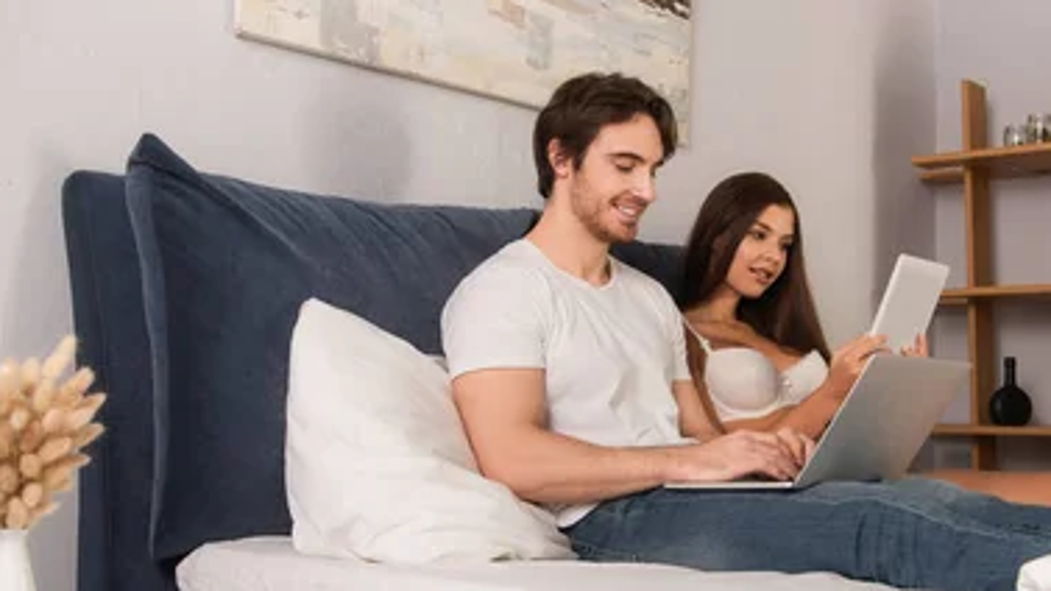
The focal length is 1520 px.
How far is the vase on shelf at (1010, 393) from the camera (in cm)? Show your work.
Edges: (1010, 355), (1009, 427)
Real size ≈ 18.2 cm
Size in pixels = √((1010 - 1009)² + (427 - 355)²) = 72 px
Depth = focal length · real size / size in pixels = 1520 · 18.2 / 72 = 384.2 cm
